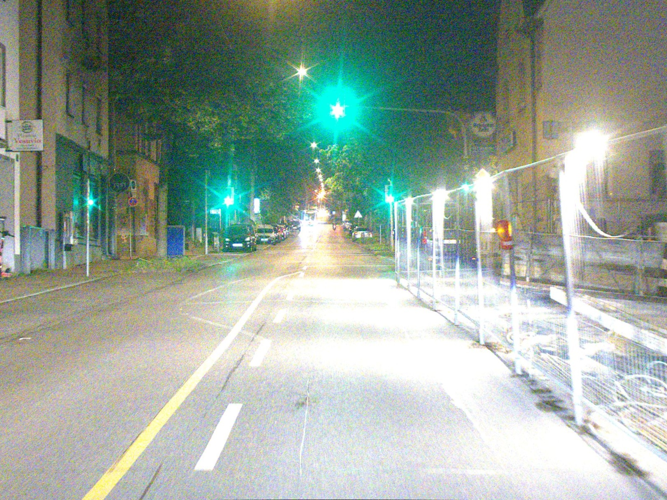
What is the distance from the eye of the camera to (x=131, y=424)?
10854mm

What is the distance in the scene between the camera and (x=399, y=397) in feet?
40.9

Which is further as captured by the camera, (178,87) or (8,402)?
(178,87)

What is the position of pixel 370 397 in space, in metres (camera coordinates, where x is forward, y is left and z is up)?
(12.52, -0.32, -1.28)

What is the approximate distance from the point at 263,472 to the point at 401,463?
3.40 ft

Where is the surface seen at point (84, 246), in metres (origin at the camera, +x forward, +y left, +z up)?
(44.87, 7.83, 0.11)

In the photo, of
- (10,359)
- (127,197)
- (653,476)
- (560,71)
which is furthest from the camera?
(127,197)

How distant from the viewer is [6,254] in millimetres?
35855

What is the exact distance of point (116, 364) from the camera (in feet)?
50.9

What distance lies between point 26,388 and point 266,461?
4.87 metres

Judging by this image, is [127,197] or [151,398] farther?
[127,197]

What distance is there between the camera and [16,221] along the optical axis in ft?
126

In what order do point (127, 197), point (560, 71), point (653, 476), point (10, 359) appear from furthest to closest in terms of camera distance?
1. point (127, 197)
2. point (560, 71)
3. point (10, 359)
4. point (653, 476)

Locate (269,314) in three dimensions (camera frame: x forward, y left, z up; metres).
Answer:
(23.27, 1.03, -1.04)

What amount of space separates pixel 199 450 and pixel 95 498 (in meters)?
1.64

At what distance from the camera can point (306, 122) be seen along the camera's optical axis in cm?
4942

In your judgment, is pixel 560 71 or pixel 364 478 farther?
pixel 560 71

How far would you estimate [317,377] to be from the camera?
14.1 meters

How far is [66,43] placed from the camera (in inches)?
1750

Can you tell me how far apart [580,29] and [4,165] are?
57.6 ft

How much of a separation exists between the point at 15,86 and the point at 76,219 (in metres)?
7.62

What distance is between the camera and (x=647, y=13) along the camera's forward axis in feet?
140

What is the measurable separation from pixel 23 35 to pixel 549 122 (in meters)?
16.3
